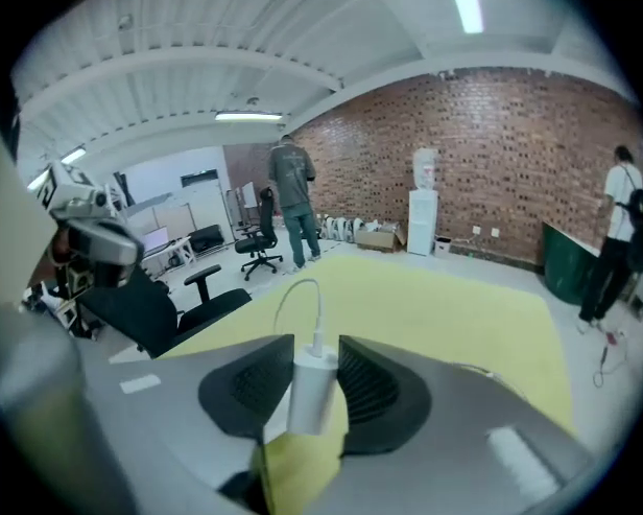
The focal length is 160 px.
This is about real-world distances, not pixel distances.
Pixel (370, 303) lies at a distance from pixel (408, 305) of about 0.08 meters.
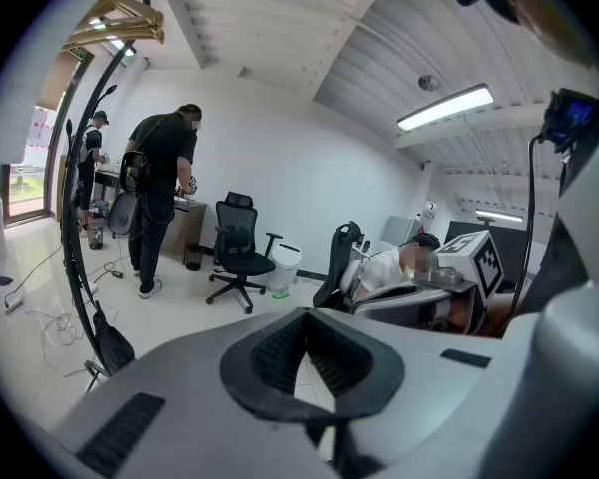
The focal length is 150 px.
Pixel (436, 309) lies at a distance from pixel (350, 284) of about 1.01 meters.
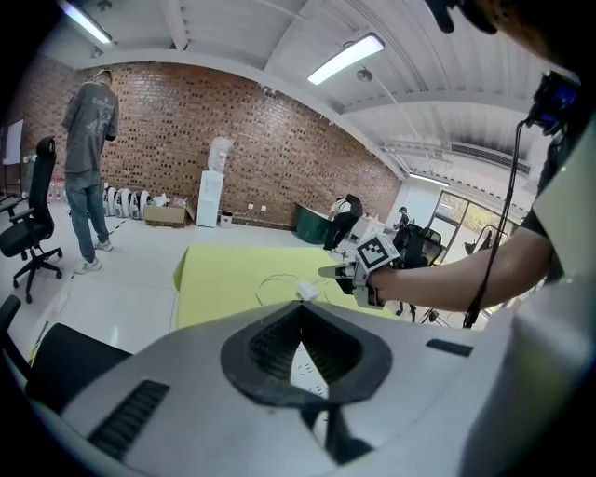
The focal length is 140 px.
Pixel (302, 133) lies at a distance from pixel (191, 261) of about 2.71 meters.
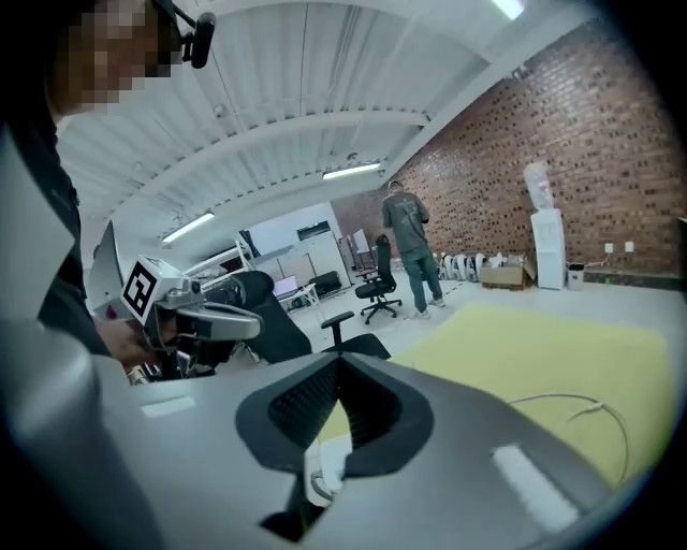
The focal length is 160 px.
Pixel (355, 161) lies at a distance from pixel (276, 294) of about 3.26 meters.
